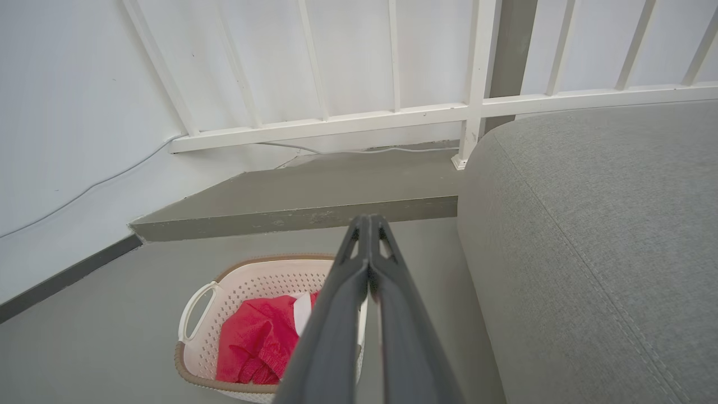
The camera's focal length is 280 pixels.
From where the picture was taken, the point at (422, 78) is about 0.911 metres away.
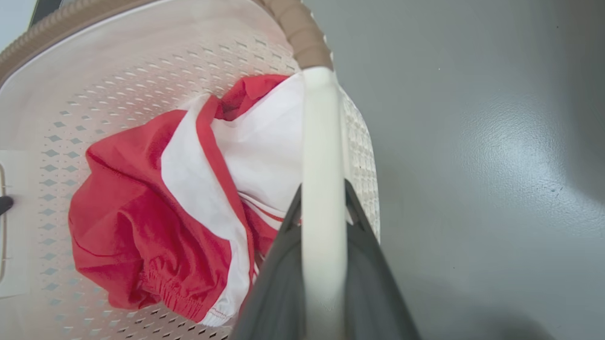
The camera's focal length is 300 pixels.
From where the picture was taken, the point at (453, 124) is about 0.195 metres away.
